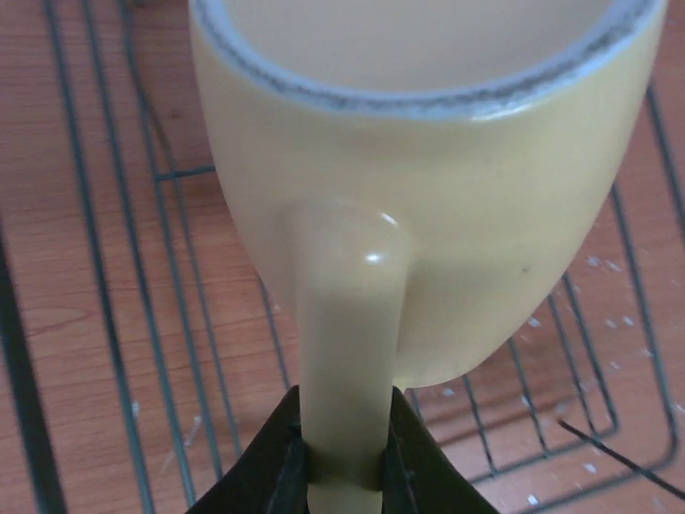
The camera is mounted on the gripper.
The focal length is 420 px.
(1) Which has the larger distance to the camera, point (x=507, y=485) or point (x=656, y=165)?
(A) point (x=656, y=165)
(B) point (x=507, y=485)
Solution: (A)
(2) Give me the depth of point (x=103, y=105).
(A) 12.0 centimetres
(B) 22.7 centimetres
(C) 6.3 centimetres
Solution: (B)
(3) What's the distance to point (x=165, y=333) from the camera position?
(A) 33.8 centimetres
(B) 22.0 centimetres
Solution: (B)
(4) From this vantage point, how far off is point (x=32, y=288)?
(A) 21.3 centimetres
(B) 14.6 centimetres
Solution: (A)
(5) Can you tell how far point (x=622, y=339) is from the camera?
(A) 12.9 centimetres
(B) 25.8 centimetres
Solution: (B)
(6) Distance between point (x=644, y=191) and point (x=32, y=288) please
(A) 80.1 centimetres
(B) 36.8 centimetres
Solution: (B)
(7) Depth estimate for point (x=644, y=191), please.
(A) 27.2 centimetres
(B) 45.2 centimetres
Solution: (A)
